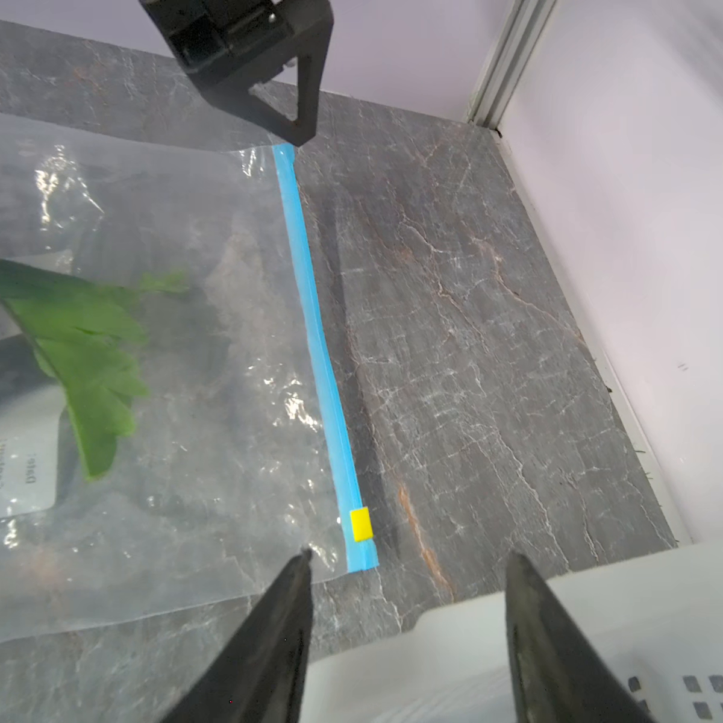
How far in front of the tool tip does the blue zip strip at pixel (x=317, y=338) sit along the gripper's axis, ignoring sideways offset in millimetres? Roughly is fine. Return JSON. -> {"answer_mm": 184}
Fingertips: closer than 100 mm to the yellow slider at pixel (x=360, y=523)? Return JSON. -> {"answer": false}
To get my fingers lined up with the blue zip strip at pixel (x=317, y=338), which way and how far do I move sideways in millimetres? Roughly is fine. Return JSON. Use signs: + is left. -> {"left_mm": 57}
